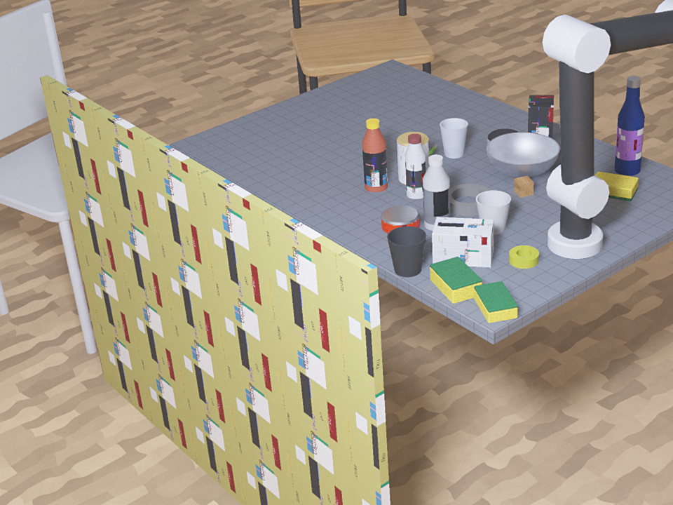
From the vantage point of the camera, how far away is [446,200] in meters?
2.510

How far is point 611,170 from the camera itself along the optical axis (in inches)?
107.26

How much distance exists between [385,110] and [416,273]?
0.824m

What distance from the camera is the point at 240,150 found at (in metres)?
2.946

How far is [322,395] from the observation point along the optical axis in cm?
219.2

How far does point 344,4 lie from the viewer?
18.470 ft

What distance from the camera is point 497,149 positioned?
2777 millimetres

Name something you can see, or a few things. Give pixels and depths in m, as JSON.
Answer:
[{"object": "bottle", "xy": [374, 158], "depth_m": 2.663}, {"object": "box", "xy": [463, 240], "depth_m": 2.379}]

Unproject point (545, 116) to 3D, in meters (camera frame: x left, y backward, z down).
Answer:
(-0.499, -2.764, -0.325)

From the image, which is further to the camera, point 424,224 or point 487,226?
point 424,224

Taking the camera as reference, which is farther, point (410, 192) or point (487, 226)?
point (410, 192)

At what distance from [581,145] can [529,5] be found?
131.25 inches

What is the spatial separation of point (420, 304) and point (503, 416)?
0.550 metres

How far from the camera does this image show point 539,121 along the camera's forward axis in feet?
9.104

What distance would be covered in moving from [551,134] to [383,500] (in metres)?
1.061

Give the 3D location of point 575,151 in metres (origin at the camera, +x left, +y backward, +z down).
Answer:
(-0.474, -2.296, -0.199)

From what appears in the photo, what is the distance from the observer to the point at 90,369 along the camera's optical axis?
321.9 cm

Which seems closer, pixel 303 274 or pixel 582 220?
pixel 303 274
